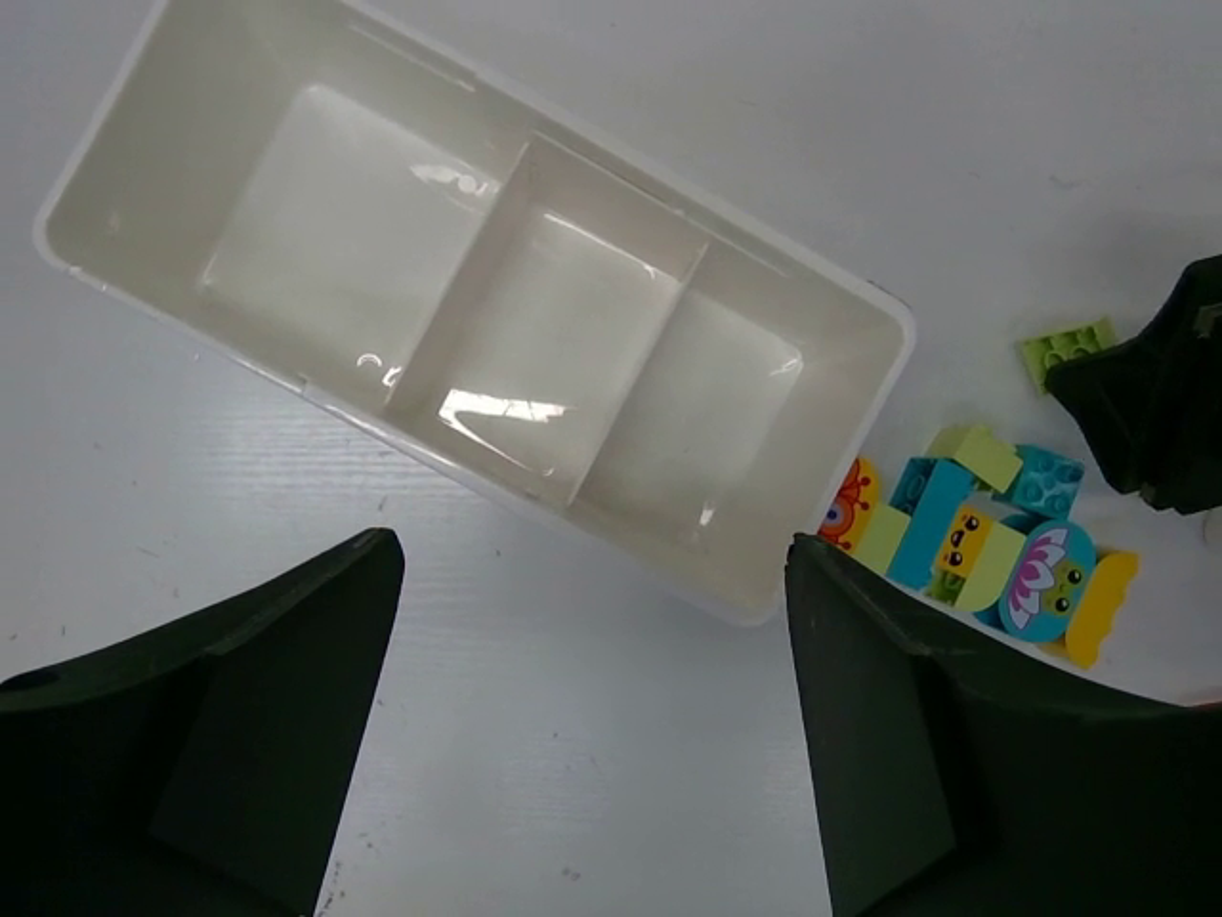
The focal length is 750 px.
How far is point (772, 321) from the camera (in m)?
0.37
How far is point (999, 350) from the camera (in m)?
0.39
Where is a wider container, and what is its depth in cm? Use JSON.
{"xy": [562, 325], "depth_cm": 37.6}
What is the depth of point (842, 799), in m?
0.11
